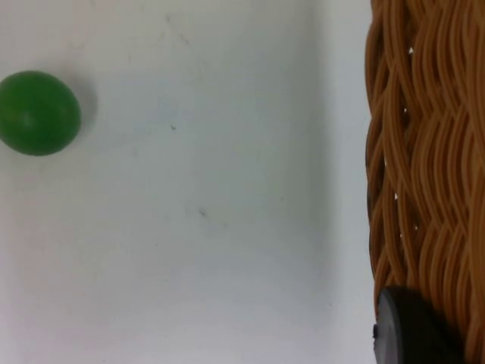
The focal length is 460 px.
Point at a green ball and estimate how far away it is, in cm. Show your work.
Pixel: (37, 112)
Edge pixels: (40, 71), (40, 155)
Apparent size = 155 − 71 = 84 px
Physical size ≈ 4.3 cm
Distance from the camera = focal length × physical size / apparent size = 460 × 4.3 / 84 = 23.5 cm
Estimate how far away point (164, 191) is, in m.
0.296
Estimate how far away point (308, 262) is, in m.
0.342
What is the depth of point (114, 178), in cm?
28.3
